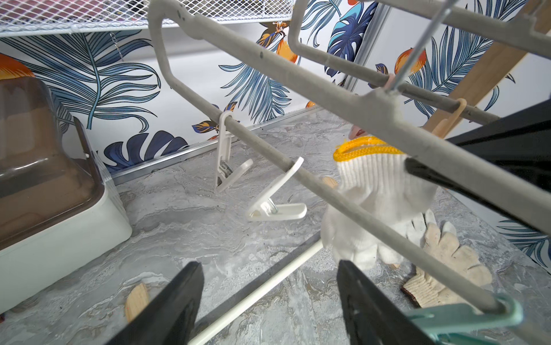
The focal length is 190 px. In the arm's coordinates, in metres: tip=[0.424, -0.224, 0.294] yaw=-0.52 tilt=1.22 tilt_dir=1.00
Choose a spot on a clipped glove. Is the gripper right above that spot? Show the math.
Clipped glove: at (423, 288)
Spot straight below the gripper: (245, 327)
Error right in the picture ~ 0.329 m
Error up in the picture ~ 0.056 m
Picture right, in the arm's axes = (cos(yaw), sin(yaw)) = (cos(-0.52), sin(-0.52)) = (0.868, -0.497)
Picture up, in the arm's axes = (-sin(yaw), cos(yaw)) = (0.497, 0.868)
Move = error right * picture right + error up * picture up = 0.329 * (0.868, -0.497) + 0.056 * (0.497, 0.868) = (0.313, -0.115) m
Target = tip + move = (0.424, -0.224) + (0.313, -0.115) = (0.737, -0.339) m
Distance to move = sqrt(0.313**2 + (-0.115)**2) = 0.333 m
Lined up (within 0.02 m)? 0.333 >= 0.02, so no
